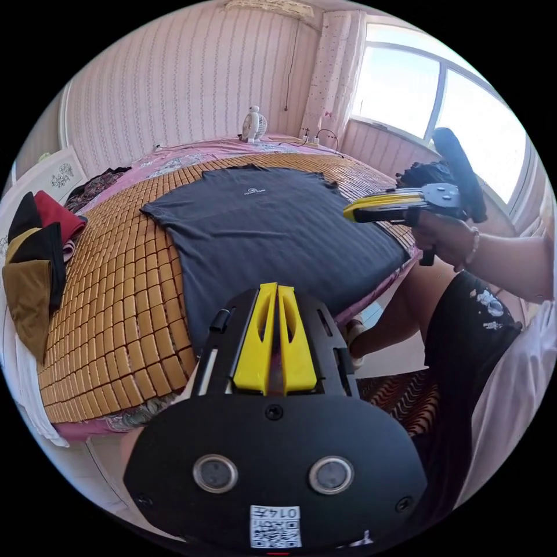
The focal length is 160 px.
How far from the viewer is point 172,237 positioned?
24.7 cm

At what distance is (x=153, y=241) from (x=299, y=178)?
1.468 ft

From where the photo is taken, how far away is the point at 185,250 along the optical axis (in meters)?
0.235

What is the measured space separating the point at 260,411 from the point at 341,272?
0.230 meters

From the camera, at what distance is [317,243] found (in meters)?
0.275

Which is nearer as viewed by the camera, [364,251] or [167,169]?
[364,251]

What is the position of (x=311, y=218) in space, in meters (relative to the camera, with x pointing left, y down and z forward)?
(-0.065, -0.136, 0.320)

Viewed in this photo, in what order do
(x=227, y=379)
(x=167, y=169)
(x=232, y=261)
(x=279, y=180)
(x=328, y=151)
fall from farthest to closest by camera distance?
1. (x=328, y=151)
2. (x=167, y=169)
3. (x=279, y=180)
4. (x=232, y=261)
5. (x=227, y=379)

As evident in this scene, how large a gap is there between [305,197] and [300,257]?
0.221 m

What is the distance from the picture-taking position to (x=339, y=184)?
0.494 metres

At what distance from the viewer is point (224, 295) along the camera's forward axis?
0.201m

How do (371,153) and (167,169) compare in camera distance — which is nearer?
(167,169)

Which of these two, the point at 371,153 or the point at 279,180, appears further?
the point at 371,153

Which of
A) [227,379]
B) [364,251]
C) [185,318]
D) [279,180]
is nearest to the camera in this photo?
[227,379]

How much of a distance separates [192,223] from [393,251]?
1.368ft

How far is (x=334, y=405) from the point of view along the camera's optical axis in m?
0.046

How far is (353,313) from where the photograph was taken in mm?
261

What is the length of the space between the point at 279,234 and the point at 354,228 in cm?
16.8

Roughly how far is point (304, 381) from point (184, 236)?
11.66 inches

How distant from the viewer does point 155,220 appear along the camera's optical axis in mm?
285

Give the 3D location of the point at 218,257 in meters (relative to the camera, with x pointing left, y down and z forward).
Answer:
(0.093, -0.039, 0.235)

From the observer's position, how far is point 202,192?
14.47 inches

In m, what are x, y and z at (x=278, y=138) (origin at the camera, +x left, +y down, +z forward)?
(0.016, -1.277, 1.093)
